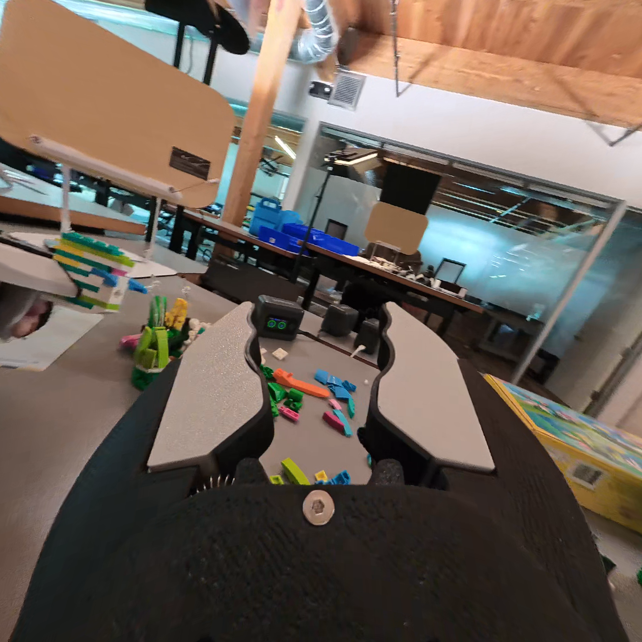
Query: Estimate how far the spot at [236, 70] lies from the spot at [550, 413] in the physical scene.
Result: About 5202 millimetres.
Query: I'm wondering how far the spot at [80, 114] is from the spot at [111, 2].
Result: They're about 5419 millimetres apart.
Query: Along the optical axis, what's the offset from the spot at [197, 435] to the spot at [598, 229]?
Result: Around 3024 millimetres, I think.
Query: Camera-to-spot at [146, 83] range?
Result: Depth: 484 millimetres.
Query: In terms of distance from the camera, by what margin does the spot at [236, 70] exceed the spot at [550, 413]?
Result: I'd say 3395 millimetres.
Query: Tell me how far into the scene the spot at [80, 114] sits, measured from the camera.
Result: 451 millimetres.
